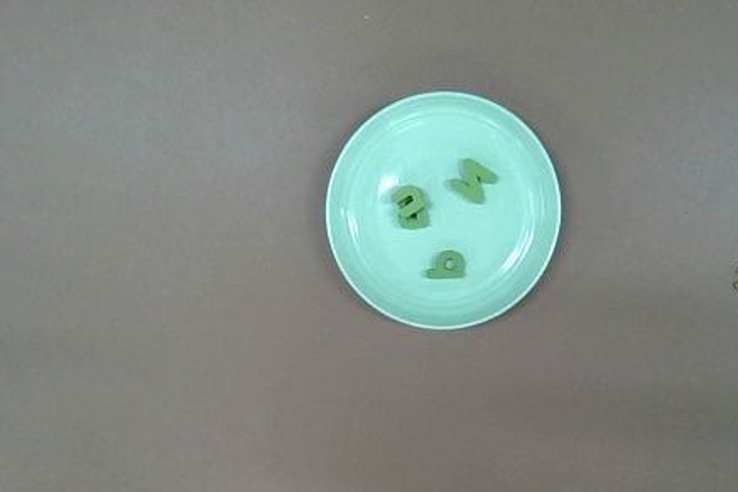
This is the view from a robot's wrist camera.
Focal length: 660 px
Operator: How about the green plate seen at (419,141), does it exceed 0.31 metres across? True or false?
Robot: False
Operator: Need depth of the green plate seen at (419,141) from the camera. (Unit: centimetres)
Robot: 56.5 centimetres from the camera.
